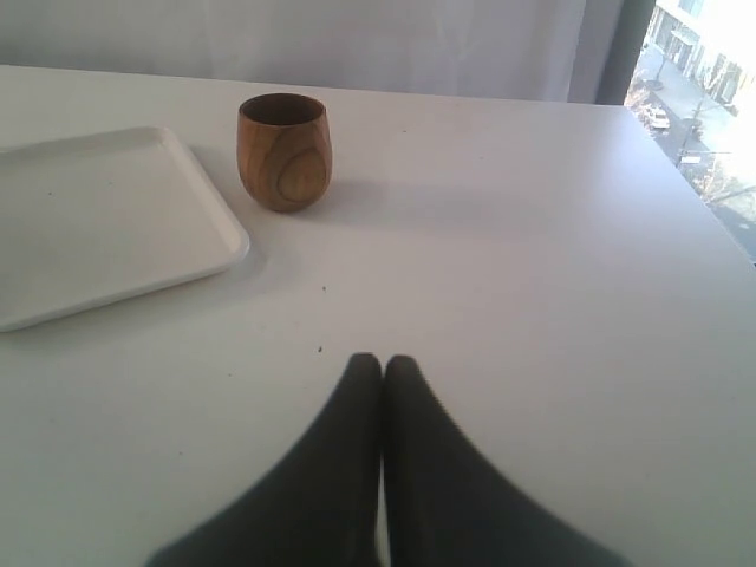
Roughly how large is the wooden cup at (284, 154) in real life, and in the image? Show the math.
Physical size: about 10.8 cm
Endpoints: (284, 93), (284, 213)
Size in pixels = 213 - 93 = 120 px
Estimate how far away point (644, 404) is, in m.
0.337
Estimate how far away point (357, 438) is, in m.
0.084
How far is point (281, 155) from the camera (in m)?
0.465
